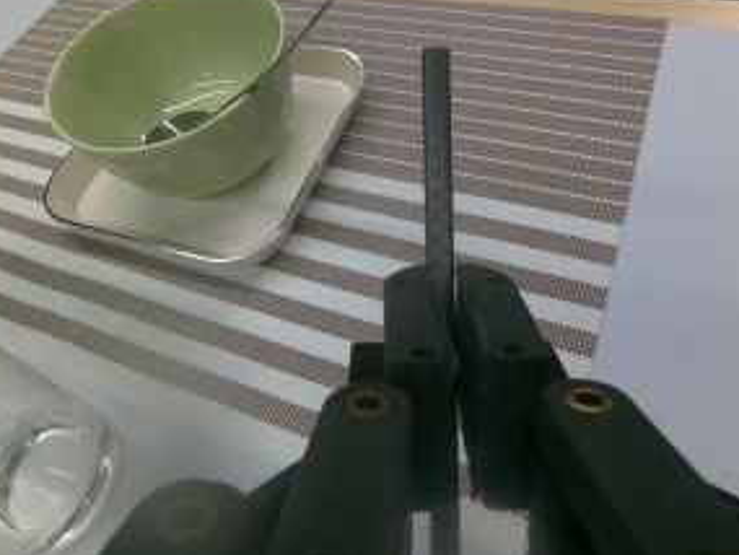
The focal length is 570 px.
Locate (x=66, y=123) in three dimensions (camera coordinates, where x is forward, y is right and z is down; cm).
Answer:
(27.2, -14.3, -7.3)

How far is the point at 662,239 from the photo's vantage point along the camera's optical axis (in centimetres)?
24.4

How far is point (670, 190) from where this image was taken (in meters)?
0.256

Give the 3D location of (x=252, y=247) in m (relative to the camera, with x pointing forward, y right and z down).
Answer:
(0.285, -0.058, -0.015)

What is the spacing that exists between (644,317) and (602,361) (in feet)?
0.088

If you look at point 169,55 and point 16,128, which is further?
point 16,128

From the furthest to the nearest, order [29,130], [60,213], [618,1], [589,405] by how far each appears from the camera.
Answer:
[29,130], [618,1], [60,213], [589,405]

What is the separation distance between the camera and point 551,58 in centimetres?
31.7

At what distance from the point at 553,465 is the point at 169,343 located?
23.2 centimetres

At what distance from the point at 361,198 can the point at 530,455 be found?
223 millimetres

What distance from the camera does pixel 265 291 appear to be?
10.73 inches

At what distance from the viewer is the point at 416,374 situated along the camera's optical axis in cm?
7.9

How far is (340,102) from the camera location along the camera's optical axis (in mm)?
327

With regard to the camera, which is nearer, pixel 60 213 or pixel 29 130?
pixel 60 213

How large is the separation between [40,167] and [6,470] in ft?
0.628

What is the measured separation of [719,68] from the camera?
0.945 feet

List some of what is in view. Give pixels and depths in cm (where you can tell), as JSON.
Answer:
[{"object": "thin black chopstick", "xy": [439, 164]}, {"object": "striped placemat", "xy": [519, 136], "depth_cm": 29.1}]

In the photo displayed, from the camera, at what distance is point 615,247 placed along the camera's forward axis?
0.247 metres
